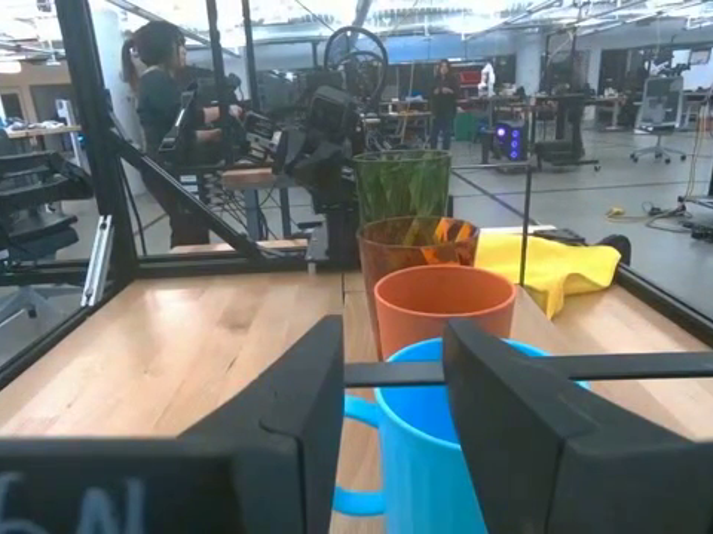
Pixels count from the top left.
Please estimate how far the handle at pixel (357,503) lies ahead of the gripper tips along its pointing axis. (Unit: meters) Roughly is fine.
About 0.08 m
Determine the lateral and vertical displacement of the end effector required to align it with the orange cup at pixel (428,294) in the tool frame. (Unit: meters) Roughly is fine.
Right: 0.05 m and down: 0.08 m
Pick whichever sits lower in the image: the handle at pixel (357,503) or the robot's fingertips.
The handle at pixel (357,503)
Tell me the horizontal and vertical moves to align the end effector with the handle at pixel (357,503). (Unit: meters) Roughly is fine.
Left: 0.00 m and down: 0.13 m
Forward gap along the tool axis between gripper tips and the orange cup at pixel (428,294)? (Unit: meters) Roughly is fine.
About 0.20 m
